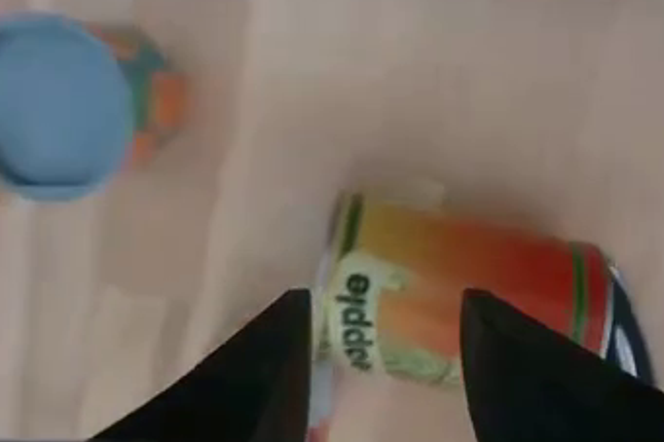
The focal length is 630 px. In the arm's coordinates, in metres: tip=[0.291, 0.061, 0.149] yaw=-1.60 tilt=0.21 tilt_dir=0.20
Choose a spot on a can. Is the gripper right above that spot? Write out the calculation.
Can: pixel (411, 256)
Spot straight below the gripper: (371, 213)
Offset right in the picture ~ 0.013 m
Offset up in the picture ~ -0.013 m
Picture right, in the arm's axes = (cos(yaw), sin(yaw)) = (cos(-1.60), sin(-1.60)) = (-0.029, -1.000)
Picture up, in the arm's axes = (-sin(yaw), cos(yaw)) = (1.000, -0.029)
Move = offset right * picture right + offset up * picture up = 0.013 * (-0.029, -1.000) + (-0.013) * (1.000, -0.029) = (-0.013, -0.013) m
New position = tip + move = (0.291, 0.061) + (-0.013, -0.013) = (0.278, 0.048) m
Distance to move = sqrt((-0.013)**2 + (-0.013)**2) = 0.018 m
Lined up (within 0.02 m)? 0.018 < 0.02, so yes
